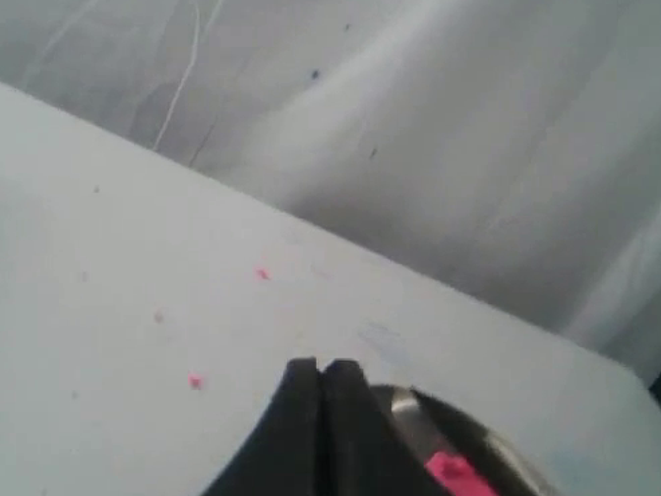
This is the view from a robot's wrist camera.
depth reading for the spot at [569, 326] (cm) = 103.6
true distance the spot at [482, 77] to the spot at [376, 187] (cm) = 19.0
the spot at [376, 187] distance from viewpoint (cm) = 87.2
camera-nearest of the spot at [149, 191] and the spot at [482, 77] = spot at [149, 191]
